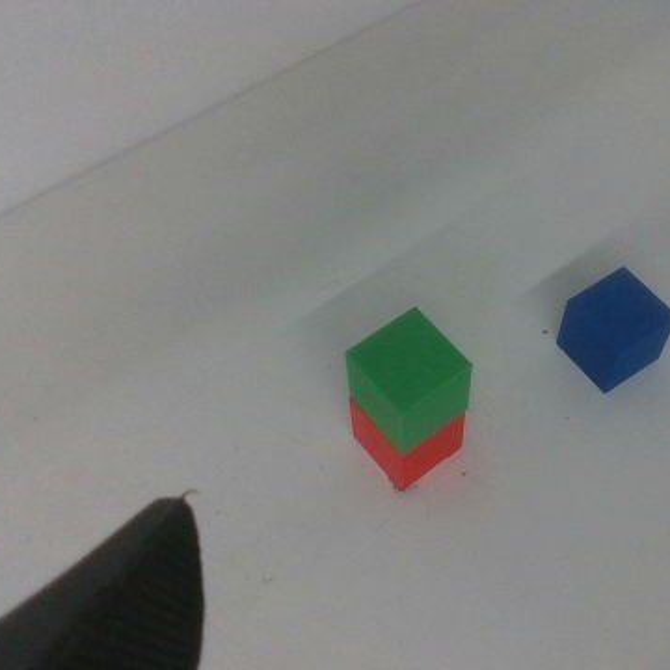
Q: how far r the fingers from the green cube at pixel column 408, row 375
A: approximately 0.334 m
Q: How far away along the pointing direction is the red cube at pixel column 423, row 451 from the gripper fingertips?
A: approximately 0.343 m
